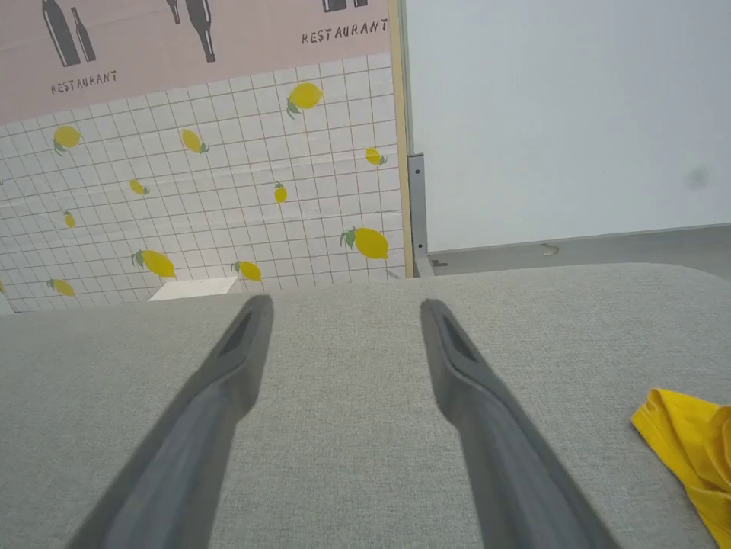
* **viewer distance to pixel (311, 177):** 88.7 cm
* **pixel (671, 139) depth estimate:** 102.0 cm
* **far object pixel (512, 29) vs pixel (668, 181):** pixel (668, 181)
* **pixel (609, 256) minus pixel (716, 23) depth:** 26.8 cm
* **Euclidean distance pixel (716, 23) to pixel (78, 431):** 141.7 cm
* **pixel (78, 431) z-depth:** 27.1 cm
